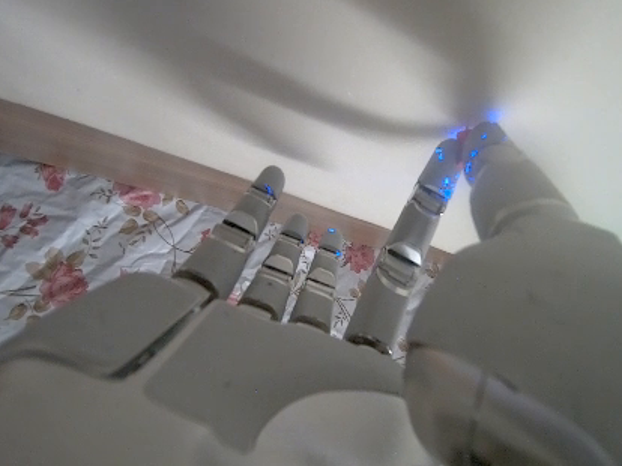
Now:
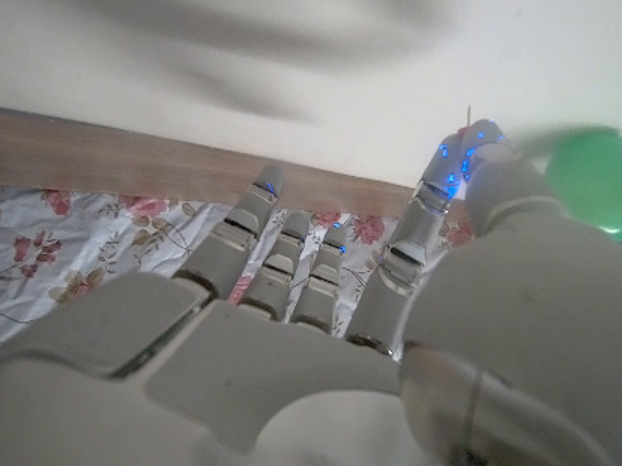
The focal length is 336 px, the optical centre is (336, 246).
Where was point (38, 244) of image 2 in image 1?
[23, 215]
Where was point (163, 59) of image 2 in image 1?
[166, 93]
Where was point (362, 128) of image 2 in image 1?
[360, 183]
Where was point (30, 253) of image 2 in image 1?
[14, 223]
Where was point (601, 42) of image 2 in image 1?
[599, 167]
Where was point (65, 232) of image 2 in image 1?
[53, 208]
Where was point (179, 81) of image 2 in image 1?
[181, 113]
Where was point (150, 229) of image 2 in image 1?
[140, 220]
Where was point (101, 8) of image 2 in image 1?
[108, 43]
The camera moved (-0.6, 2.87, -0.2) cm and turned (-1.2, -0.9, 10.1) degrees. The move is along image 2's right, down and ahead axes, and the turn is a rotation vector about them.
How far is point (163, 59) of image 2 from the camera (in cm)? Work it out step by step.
In image 1: (166, 93)
Lens distortion: small, but non-square pixels can throw off triangulation
Depth ≈ 16.9 cm
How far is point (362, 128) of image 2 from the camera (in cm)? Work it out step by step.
In image 1: (360, 183)
Lens distortion: small, but non-square pixels can throw off triangulation
Depth ≈ 24.1 cm
